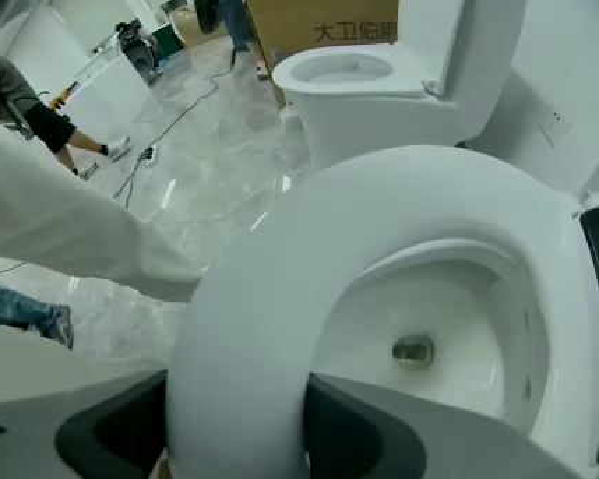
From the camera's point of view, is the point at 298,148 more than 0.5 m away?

yes

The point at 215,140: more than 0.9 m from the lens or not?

yes

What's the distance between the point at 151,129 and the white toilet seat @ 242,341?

Looks like 1.954 m.

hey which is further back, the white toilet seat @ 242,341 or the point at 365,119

That's the point at 365,119.

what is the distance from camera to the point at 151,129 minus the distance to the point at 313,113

By about 0.797 m.

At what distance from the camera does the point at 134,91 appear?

It's 1.531 m away.

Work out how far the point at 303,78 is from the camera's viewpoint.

Roughly 0.559 m.

